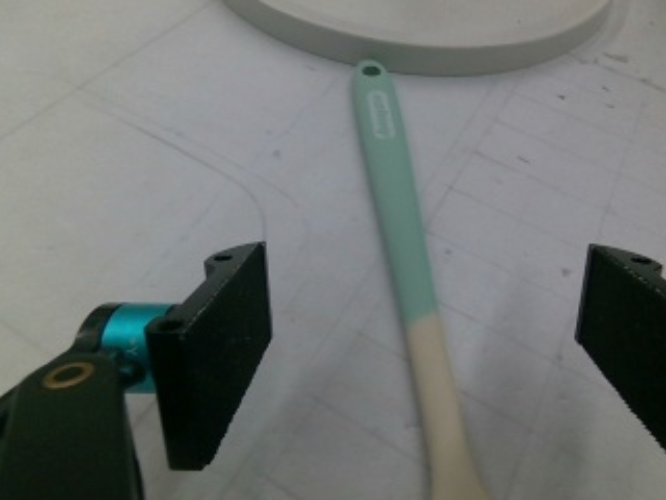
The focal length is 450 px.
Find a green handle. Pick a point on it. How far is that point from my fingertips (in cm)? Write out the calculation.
Where the fingertips would meet: at (419, 280), depth ~ 11.4 cm
Green handle: at (379, 117), depth ~ 15.1 cm
Ahead = object depth - fingertip depth = 15.1 - 11.4 = 3.7 cm
Right of the fingertips ~ -1.0 cm
Down from the fingertips ~ -5.2 cm
Straight-line distance = sqrt(ahead**2 + right**2 + down**2) = sqrt(3.7**2 + (-1.0)**2 + (-5.2)**2) = 6.5 cm
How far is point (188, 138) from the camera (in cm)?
14.8
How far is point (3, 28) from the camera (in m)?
0.172
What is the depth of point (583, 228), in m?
0.141
